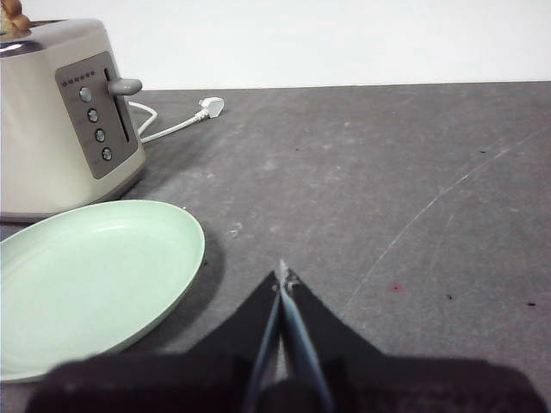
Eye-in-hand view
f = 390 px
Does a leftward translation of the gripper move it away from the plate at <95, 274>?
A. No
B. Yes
A
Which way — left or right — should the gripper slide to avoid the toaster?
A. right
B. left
A
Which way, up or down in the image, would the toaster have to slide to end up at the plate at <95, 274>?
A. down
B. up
A
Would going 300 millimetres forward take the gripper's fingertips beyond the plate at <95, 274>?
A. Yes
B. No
A
